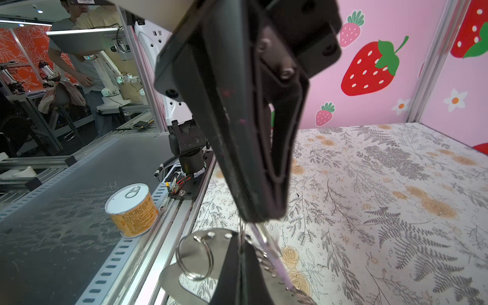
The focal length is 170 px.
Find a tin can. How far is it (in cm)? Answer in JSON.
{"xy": [131, 209], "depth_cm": 30.7}
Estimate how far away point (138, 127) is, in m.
0.822
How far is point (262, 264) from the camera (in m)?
0.099
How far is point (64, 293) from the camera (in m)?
0.260
